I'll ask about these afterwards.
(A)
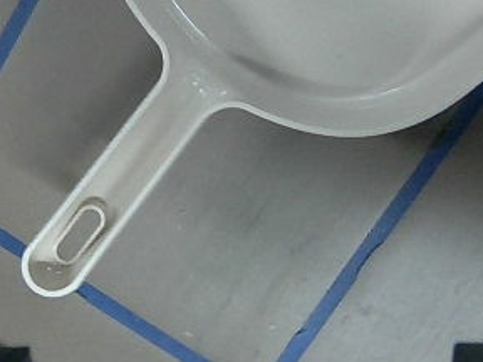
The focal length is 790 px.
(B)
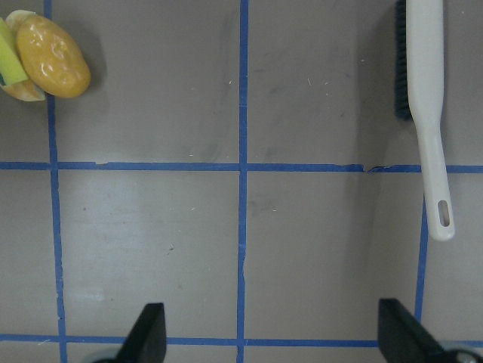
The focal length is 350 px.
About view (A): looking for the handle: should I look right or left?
Left
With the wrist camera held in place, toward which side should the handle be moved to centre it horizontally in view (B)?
Left
